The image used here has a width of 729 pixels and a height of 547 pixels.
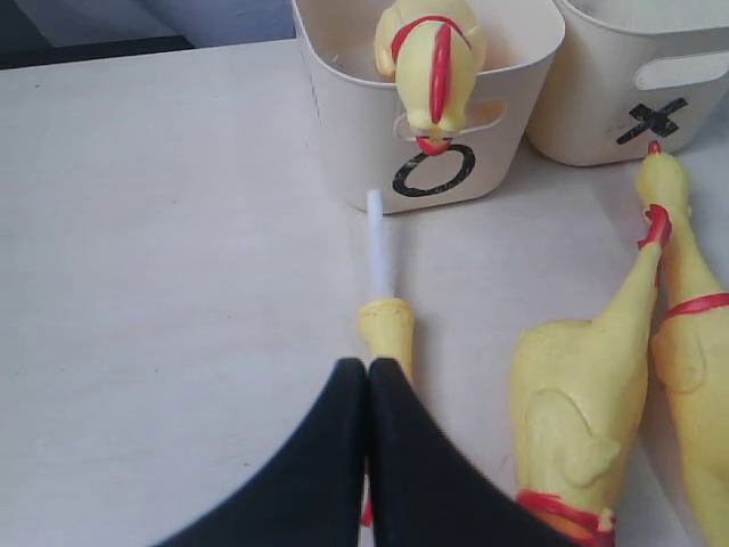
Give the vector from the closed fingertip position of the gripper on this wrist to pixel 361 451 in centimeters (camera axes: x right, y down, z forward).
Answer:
(-0.2, 0.2, -2.7)

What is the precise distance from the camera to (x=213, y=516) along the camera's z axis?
64mm

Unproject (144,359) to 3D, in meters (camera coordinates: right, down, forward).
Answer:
(-0.153, 0.078, 0.395)

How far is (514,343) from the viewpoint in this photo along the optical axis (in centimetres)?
40.5

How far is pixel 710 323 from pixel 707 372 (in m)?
0.035

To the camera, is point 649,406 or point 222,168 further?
point 222,168

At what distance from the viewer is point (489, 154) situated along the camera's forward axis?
1.396 feet

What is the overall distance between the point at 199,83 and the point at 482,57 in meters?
0.305

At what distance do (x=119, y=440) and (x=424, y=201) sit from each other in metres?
0.279

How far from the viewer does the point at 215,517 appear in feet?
0.209

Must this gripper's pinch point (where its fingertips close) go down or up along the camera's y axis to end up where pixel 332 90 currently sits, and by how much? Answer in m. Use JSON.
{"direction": "up", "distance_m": 0.136}

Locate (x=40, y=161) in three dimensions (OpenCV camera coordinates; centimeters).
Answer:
(-28.7, -7.7, 50.5)

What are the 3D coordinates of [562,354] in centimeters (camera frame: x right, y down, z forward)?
(11.4, 6.1, 32.2)

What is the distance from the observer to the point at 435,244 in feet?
1.494

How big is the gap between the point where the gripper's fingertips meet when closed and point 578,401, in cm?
21.8

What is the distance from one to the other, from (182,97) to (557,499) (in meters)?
0.475

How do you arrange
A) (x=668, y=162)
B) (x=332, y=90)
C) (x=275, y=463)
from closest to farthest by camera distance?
(x=275, y=463) < (x=332, y=90) < (x=668, y=162)

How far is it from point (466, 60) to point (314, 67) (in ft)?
0.526

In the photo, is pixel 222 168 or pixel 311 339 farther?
pixel 222 168

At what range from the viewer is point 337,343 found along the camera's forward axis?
0.403m

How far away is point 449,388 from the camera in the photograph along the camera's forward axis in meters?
0.385

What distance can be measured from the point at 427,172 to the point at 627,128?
173 millimetres

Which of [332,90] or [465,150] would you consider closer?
[332,90]

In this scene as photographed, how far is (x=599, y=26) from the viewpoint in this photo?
0.385m

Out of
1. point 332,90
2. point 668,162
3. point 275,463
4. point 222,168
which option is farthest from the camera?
point 222,168

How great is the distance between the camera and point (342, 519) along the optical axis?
6.4 cm

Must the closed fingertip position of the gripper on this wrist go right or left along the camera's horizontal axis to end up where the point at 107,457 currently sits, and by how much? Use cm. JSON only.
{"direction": "left", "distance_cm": 16.2}
